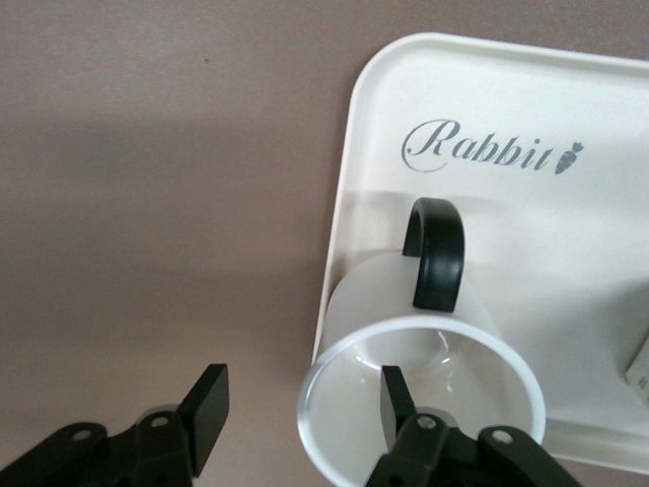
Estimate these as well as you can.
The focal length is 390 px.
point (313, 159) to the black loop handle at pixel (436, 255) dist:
9.7 cm
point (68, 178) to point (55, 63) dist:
6.2 cm
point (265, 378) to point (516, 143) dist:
20.7 cm
